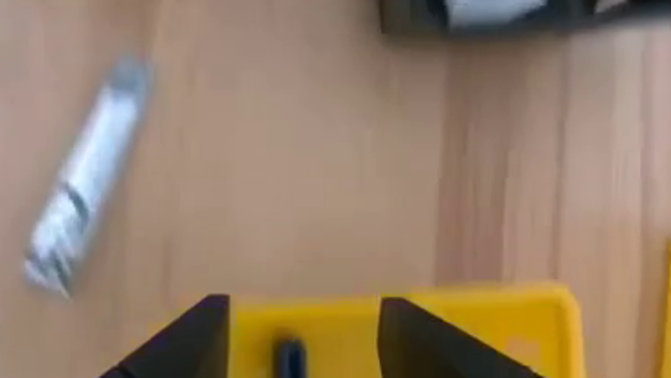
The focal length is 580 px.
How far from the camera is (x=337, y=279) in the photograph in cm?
20.7

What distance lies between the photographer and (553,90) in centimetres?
24.1

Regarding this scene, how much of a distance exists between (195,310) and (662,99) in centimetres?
23.2

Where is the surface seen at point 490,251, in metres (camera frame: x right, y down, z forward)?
(0.057, 0.023, 0.227)

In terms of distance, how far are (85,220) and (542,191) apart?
0.168 metres

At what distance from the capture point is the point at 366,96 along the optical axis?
0.217 meters

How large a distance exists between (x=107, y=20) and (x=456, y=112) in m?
0.129

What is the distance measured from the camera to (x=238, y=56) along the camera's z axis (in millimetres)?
204

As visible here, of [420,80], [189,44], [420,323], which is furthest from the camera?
[420,80]

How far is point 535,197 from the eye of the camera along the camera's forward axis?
23.5cm

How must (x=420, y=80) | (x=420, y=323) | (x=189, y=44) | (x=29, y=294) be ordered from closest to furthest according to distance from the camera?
(x=420, y=323), (x=29, y=294), (x=189, y=44), (x=420, y=80)

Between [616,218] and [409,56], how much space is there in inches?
4.15

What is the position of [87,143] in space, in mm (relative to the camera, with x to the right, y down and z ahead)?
(-79, -15, 178)

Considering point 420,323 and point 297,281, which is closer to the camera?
point 420,323

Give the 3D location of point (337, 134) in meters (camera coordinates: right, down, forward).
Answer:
(0.000, -0.019, 0.212)

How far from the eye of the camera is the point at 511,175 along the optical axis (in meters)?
0.232

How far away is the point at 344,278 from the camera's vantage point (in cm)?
20.8

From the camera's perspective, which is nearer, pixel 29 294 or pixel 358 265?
pixel 29 294

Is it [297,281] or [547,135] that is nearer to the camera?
[297,281]

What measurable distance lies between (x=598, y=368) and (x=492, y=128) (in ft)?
0.334

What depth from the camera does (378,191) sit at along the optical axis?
0.706ft

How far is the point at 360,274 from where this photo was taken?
21.0 cm

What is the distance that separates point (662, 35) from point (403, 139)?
4.90 inches
